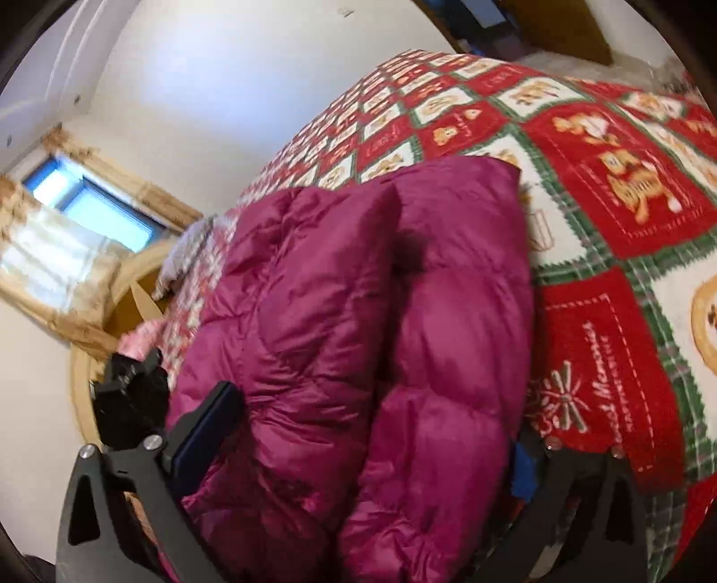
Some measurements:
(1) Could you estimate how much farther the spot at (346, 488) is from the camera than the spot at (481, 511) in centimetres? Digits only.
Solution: 2.5
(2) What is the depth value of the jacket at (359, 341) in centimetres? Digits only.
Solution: 9.6
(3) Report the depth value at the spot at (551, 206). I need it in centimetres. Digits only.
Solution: 11.4
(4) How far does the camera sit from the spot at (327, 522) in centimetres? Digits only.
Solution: 8.4
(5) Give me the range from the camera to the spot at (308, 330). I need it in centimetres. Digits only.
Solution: 9.5
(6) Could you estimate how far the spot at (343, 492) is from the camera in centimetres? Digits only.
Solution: 8.9
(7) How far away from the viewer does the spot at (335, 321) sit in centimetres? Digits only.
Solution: 9.6
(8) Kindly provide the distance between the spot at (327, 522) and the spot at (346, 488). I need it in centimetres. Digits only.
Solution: 1.8
